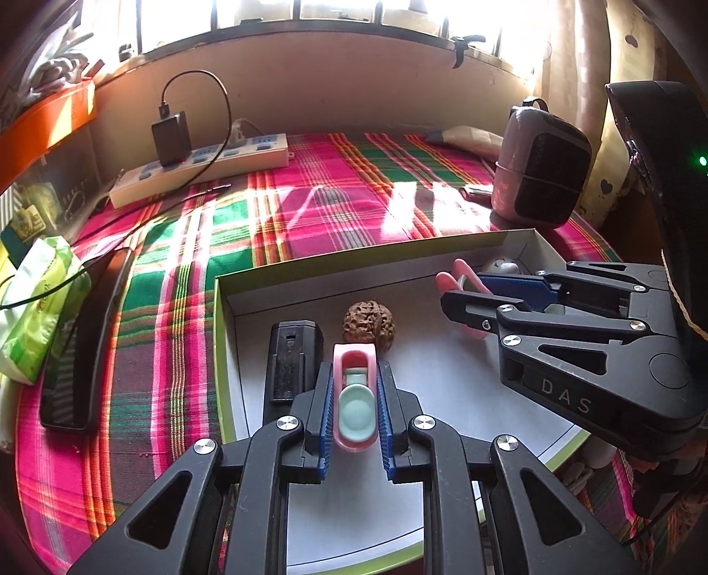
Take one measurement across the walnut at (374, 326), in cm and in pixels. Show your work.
Actual size ~ 2.7 cm
Edge pixels: (344, 317), (394, 332)
Size in pixels = sqrt((394 - 344)**2 + (332 - 317)**2) = 52 px
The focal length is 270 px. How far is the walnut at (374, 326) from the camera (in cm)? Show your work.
Depth = focal length * actual size / size in pixels = 270 * 2.7 / 52 = 14.0 cm
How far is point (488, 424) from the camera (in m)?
0.124
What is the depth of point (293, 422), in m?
0.078
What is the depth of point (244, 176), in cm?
27.4
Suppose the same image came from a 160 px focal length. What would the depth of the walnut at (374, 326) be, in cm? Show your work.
Depth = focal length * actual size / size in pixels = 160 * 2.7 / 52 = 8.3 cm
